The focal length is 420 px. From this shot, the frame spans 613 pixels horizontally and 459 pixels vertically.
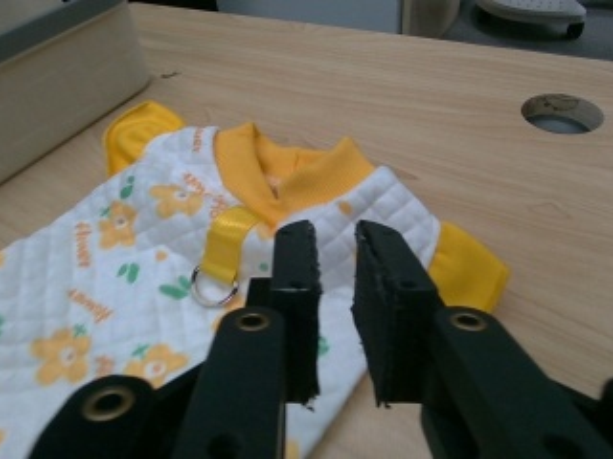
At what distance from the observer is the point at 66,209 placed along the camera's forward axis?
0.892ft

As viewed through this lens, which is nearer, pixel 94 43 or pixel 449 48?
pixel 94 43

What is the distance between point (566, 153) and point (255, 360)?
0.863ft

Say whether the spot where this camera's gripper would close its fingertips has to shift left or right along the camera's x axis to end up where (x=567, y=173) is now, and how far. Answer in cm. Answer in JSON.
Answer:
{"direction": "right", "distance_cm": 14.5}

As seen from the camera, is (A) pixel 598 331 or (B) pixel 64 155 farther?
(B) pixel 64 155

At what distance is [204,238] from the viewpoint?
0.205 metres

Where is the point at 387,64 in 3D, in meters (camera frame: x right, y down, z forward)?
(0.069, -0.141, 0.356)

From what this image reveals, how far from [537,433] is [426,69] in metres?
0.339

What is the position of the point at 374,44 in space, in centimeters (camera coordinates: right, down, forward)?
(6.3, -17.1, 38.5)

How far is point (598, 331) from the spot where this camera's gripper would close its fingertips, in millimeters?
139

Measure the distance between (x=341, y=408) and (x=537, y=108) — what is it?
24.7 centimetres

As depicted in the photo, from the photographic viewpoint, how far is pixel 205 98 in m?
0.352

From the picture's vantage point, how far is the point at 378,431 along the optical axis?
0.525 ft

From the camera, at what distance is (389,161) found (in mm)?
269

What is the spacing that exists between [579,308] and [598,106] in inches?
6.79

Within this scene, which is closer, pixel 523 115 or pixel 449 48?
pixel 523 115

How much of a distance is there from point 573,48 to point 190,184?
1.617m

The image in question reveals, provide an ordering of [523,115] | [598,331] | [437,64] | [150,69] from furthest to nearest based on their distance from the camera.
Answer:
[150,69] → [437,64] → [523,115] → [598,331]

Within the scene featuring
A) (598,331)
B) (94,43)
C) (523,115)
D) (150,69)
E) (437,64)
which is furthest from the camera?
(150,69)

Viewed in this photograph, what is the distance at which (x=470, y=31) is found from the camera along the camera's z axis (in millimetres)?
1576

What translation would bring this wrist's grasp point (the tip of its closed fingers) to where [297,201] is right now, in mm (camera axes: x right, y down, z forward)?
(-11, -20, 86)

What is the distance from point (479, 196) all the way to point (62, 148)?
30.8cm

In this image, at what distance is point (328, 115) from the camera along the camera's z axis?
31.2 cm

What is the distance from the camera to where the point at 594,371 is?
0.545 ft

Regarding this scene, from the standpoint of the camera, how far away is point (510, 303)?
0.626 ft

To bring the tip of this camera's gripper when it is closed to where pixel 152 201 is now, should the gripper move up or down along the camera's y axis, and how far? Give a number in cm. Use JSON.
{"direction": "up", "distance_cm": 2.1}

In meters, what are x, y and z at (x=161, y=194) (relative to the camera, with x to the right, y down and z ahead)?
(-0.075, -0.018, 0.215)
